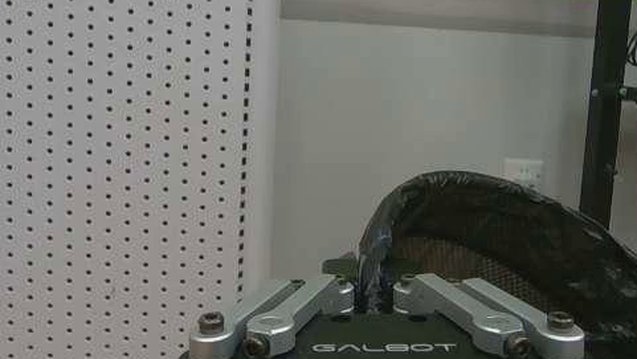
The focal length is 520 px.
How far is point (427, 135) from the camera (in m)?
1.053
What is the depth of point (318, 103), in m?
1.020
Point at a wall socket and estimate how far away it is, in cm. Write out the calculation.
Position in the image: (522, 171)
Edge pixels: (503, 171), (542, 176)
Apparent span = sqrt((542 - 503)^2 + (176 - 171)^2) = 39 px
Physical span ≈ 8.4 cm
Depth = focal length * physical span / apparent span = 520 * 8.4 / 39 = 112.0 cm
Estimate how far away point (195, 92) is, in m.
0.479
